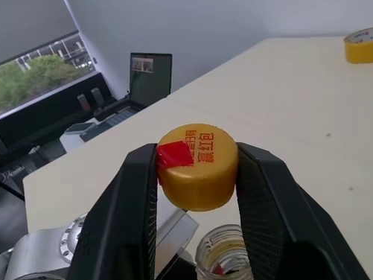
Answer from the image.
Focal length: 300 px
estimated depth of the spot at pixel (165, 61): 40.6 inches
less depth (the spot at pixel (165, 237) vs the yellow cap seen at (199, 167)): the yellow cap seen at (199, 167)
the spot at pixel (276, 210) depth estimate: 2.6 inches
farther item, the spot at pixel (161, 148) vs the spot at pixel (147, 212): the spot at pixel (161, 148)
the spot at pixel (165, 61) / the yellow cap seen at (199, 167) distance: 38.9 inches
